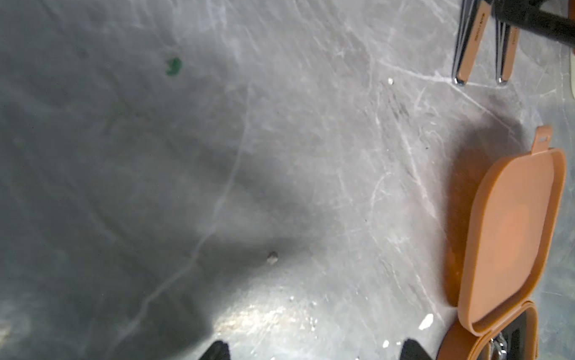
Input: So how far away from us is the brown case at 507,237 in this picture?
Output: About 0.165 meters
Input: Determine the distance from the brown case at 507,237 to the surface at 277,172.
Output: About 0.159 meters
Input: How far are the surface at 568,61 and the surface at 149,84 from each other?
Output: About 0.318 meters
